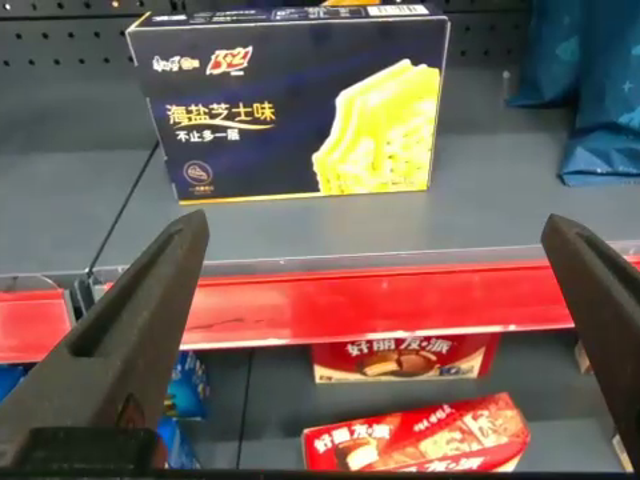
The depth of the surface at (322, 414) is 0.582 meters.
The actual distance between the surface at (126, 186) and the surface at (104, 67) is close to 0.233 meters.
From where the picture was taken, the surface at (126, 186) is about 0.306 meters away.
